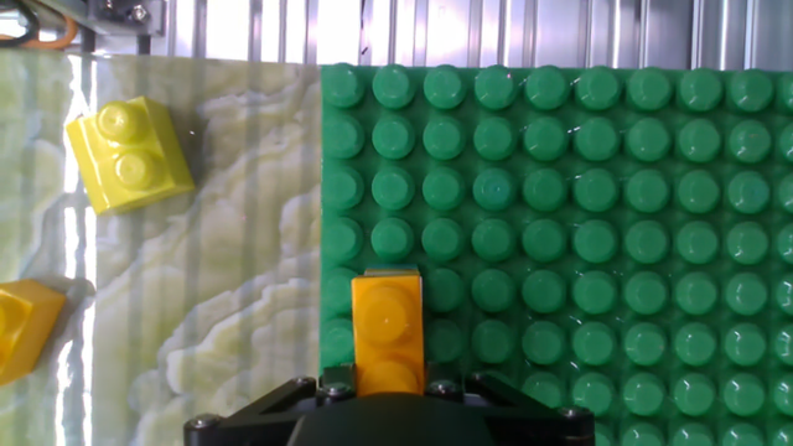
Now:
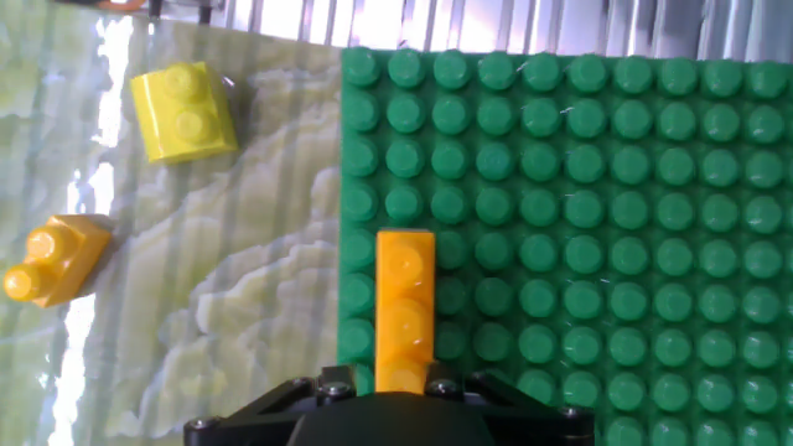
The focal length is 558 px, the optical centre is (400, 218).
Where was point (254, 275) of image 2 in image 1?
[226, 324]
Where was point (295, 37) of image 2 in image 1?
[245, 57]
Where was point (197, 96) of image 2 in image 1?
[137, 136]
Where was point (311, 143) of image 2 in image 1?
[274, 171]
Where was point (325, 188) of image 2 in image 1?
[295, 220]
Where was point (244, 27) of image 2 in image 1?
[188, 53]
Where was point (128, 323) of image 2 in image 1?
[94, 392]
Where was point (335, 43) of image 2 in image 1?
[290, 60]
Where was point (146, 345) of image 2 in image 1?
[116, 413]
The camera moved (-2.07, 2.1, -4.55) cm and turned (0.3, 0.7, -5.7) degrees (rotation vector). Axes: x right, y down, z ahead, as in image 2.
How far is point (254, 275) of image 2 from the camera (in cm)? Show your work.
Match in image 1: (226, 324)
Lens distortion: small
With the camera's turn undone = (226, 324) rotated by (-0.3, -0.7, 5.7) degrees = (208, 309)
Shift in x = 208 − 254 = -46 px
Pixels from centre = 208 − 400 = -192 px
Depth = (focal length × move right − pixels from centre × move ahead) ÷ shift = (558 × (-2.07) − (-192) × (-4.55)) ÷ (-46) = (-1155.06 − 873.6) ÷ (-46) = -2028.66 ÷ (-46) = 44.1 cm
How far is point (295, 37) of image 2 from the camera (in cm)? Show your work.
Match in image 1: (245, 57)
Lens distortion: small
With the camera's turn undone = (245, 57) rotated by (-0.3, -0.7, 5.7) degrees = (255, 45)
Shift in x = 255 − 295 = -40 px
Pixels from centre = 255 − 400 = -145 px
Depth = (focal length × move right − pixels from centre × move ahead) ÷ shift = (558 × (-2.07) − (-145) × (-4.55)) ÷ (-40) = (-1155.06 − 659.75) ÷ (-40) = -1814.81 ÷ (-40) = 45.4 cm
